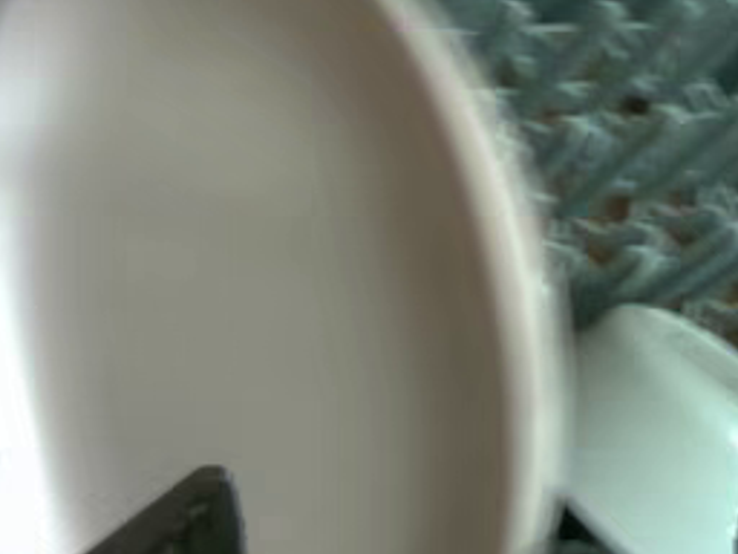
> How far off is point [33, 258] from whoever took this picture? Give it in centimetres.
roughly 24.0 centimetres
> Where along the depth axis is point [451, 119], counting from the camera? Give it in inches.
roughly 5.5 inches
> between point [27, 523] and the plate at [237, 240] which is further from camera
point [27, 523]
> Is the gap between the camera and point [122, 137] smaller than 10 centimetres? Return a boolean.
false
